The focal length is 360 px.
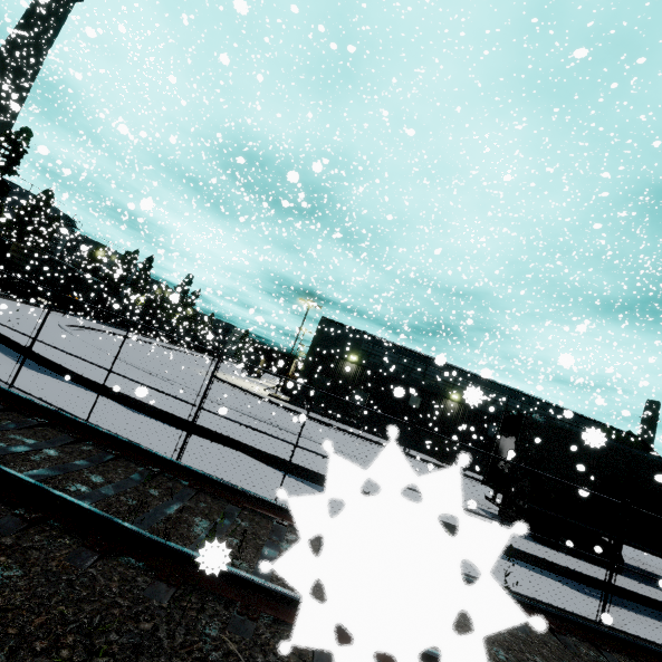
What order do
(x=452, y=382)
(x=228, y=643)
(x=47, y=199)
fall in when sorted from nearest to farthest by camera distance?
(x=228, y=643) < (x=452, y=382) < (x=47, y=199)

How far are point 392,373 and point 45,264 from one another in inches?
1336

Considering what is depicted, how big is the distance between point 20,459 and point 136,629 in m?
2.95

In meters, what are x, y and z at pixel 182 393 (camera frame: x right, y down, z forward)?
(-5.68, 2.44, 13.60)

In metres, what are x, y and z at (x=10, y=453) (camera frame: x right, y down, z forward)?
(-3.83, 1.48, 4.23)

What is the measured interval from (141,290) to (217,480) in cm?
7885

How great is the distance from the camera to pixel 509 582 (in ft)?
22.1

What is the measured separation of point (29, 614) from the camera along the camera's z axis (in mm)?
2319

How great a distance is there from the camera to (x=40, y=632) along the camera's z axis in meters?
2.24

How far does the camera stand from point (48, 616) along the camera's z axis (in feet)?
7.70

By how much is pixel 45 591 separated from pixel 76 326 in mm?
32575

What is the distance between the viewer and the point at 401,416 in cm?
3032

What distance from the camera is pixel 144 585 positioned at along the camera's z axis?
287 cm

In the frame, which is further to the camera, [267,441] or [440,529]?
[267,441]

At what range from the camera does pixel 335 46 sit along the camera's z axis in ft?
25.4

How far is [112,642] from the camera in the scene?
2.33 m

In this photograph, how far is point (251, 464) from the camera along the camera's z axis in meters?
8.12

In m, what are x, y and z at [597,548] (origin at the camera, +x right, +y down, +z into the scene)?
(7.33, 6.01, 9.79)

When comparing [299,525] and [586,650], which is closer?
[299,525]

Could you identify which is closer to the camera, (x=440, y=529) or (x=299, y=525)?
(x=440, y=529)

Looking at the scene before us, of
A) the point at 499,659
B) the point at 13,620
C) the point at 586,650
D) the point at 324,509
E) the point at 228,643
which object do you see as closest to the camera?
the point at 324,509

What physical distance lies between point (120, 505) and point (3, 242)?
4685cm

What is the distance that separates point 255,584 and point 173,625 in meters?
0.70
